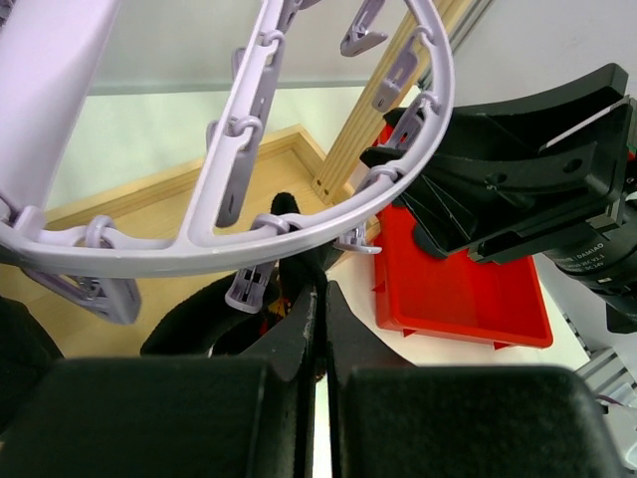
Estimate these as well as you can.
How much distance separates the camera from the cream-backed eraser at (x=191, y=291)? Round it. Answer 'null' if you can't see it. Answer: null
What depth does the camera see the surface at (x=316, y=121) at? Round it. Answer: The camera is 30 inches from the surface at (x=316, y=121).
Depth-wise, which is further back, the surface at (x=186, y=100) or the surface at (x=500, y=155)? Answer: The surface at (x=186, y=100) is further.
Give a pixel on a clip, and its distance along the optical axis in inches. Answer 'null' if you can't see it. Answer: (x=249, y=289), 7 inches
